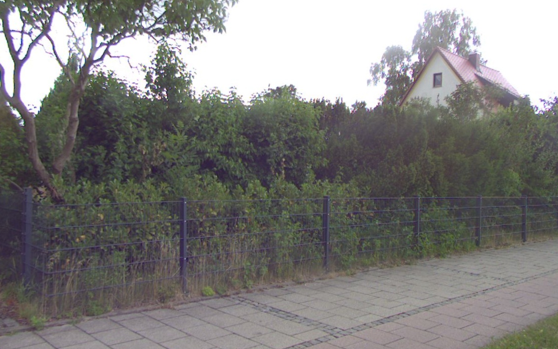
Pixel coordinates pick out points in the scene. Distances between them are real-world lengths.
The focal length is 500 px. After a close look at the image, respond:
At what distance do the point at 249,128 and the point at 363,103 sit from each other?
9.79 ft

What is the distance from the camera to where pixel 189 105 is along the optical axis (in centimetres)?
762

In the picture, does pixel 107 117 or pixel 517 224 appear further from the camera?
pixel 517 224

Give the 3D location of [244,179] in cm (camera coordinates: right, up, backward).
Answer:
(-59, -7, -820)

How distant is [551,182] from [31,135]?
13746 mm

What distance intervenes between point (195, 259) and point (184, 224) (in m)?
0.49

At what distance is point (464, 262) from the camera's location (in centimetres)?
872

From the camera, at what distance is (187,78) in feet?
26.0

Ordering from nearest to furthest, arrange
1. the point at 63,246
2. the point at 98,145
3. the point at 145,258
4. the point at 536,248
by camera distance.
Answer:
the point at 63,246 < the point at 145,258 < the point at 98,145 < the point at 536,248

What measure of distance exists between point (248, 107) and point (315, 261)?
11.3ft

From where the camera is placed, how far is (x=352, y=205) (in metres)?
8.82

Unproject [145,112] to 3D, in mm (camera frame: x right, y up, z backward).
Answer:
(-2220, 988, -8142)

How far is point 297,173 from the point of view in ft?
31.1

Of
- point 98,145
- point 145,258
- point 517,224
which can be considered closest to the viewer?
point 145,258

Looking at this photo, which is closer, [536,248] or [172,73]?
[172,73]

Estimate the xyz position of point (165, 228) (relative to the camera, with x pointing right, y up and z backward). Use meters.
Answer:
(-1.39, -0.64, -6.02)

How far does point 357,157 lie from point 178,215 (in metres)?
4.88

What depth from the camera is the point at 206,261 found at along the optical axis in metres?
6.23

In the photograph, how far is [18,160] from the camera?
610 centimetres

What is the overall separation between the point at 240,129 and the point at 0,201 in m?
4.06

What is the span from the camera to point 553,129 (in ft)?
50.4

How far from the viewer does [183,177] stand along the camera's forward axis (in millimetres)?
7100

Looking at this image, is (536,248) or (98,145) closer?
(98,145)
